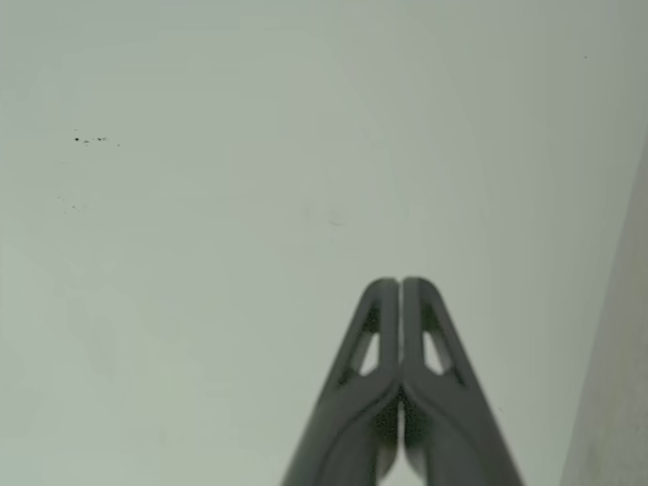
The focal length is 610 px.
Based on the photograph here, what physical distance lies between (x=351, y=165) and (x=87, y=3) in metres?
0.28

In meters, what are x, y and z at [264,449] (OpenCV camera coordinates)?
(-0.085, 0.302, 0.885)

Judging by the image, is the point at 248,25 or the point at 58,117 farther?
the point at 58,117

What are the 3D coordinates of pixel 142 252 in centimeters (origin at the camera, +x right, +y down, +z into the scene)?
(-20.8, 1.1, 72.3)

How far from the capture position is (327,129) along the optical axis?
24.05 inches

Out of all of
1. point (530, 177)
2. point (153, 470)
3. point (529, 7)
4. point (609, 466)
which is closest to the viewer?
point (609, 466)

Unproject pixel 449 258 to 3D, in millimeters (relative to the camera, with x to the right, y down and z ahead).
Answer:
(142, 17, 670)

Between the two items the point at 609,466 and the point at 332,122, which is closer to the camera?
the point at 609,466

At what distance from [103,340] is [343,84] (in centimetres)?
46.4

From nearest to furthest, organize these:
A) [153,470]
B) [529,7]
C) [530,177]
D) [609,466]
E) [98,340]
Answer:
[609,466] → [529,7] → [530,177] → [98,340] → [153,470]

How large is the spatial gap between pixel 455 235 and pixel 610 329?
27.3 centimetres

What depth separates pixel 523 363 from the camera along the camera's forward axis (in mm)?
738

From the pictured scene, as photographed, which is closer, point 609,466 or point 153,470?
point 609,466

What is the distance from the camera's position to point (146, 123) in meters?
0.64

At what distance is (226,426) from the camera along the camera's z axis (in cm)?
86.7

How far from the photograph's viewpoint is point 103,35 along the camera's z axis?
0.59m

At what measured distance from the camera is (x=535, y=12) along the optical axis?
52.0 centimetres

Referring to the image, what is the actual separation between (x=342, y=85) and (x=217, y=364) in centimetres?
41.2

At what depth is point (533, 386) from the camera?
0.76 meters

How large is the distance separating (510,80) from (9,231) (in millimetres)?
579

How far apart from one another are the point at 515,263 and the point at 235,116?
0.34 m

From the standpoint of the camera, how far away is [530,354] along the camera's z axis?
2.394 ft

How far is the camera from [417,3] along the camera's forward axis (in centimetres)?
53.3
